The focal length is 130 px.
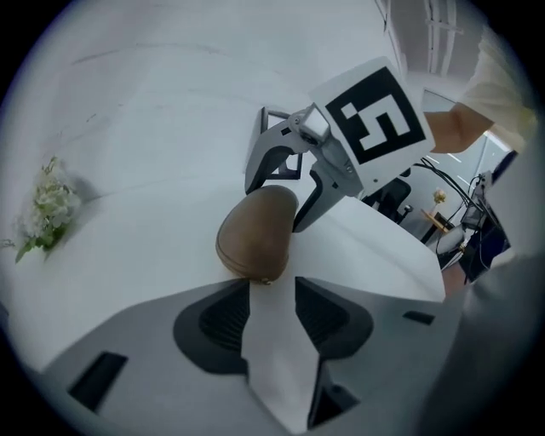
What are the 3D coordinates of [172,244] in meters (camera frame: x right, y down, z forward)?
(-0.126, 0.034, 0.133)

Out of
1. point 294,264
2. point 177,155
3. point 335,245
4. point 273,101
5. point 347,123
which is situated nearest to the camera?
point 347,123

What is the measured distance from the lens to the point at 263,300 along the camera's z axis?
11.2 cm

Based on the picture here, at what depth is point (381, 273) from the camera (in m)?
0.16

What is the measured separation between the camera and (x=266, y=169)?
17.2 centimetres

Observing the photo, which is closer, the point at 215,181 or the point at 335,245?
the point at 335,245

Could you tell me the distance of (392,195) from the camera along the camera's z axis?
3.729 feet

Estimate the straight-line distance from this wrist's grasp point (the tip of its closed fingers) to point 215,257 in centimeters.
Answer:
8.2

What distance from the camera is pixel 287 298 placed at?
0.12 meters

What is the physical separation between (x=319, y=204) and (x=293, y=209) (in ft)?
0.11

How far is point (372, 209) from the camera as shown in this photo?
349 mm

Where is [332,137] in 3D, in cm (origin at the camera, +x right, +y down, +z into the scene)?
(5.2, -7.1, 9.7)

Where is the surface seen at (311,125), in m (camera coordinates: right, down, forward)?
(0.029, -0.071, 0.085)

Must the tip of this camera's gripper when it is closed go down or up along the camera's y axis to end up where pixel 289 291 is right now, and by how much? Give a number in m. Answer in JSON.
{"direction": "down", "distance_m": 0.025}

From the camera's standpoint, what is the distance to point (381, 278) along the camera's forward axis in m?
0.15

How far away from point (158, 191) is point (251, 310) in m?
0.28

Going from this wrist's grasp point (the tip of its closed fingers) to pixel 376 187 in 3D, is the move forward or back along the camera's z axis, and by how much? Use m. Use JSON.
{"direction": "back", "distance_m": 0.023}

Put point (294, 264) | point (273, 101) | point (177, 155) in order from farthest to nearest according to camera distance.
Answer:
point (273, 101), point (177, 155), point (294, 264)

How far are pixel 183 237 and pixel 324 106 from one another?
20.4 cm

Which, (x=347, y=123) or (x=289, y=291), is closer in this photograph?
(x=347, y=123)

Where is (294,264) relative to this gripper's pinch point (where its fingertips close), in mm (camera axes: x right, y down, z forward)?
(18, 5, 45)

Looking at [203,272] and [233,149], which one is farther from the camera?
[233,149]

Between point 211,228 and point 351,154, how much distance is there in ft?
0.60

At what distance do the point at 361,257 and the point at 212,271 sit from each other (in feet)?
0.72

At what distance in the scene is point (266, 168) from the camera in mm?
169

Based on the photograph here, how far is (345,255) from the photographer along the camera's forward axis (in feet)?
0.60

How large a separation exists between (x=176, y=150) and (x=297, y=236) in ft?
1.03
